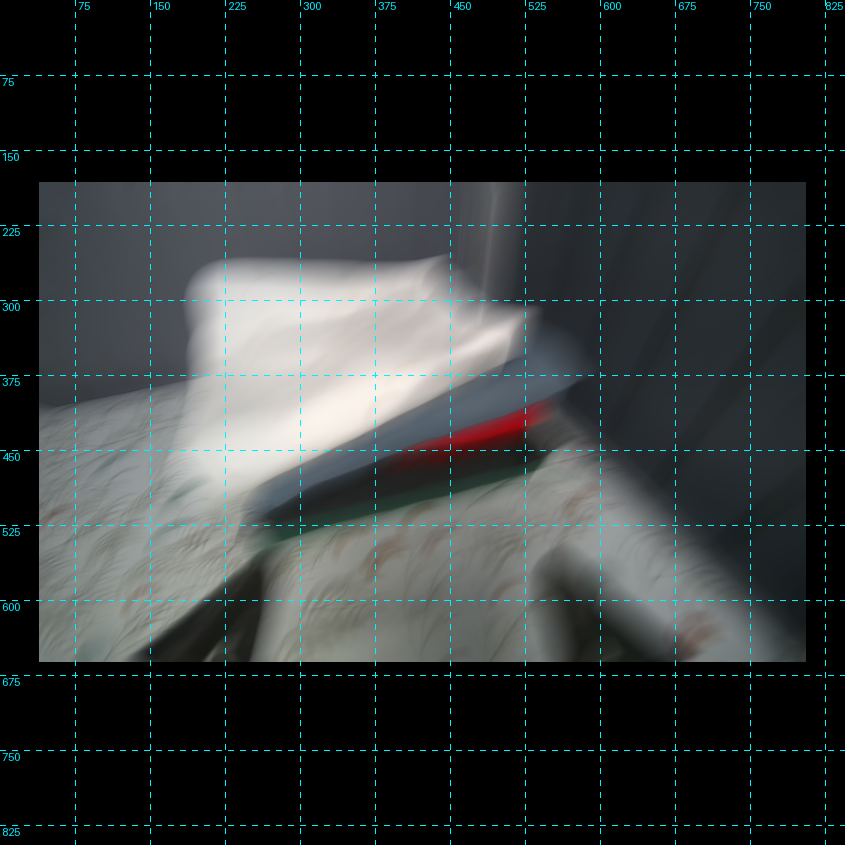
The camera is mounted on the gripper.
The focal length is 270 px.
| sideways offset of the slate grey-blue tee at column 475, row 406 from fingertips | 5.0 cm to the right |
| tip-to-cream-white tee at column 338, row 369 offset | 4.8 cm to the left, 3.0 cm up, 12.2 cm forward |
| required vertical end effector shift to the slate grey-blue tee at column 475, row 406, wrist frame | 0.6 cm up |
